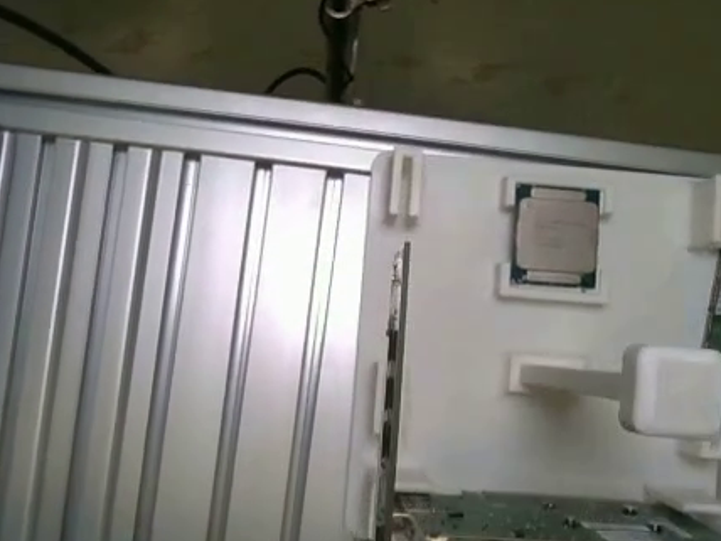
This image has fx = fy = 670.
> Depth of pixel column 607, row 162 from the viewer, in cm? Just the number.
38.0
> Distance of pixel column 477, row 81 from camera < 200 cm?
yep
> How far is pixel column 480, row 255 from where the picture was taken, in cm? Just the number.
35.9
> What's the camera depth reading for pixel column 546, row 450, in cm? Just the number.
34.7
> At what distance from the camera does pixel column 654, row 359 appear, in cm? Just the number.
21.2
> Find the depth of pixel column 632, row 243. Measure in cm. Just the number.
36.4
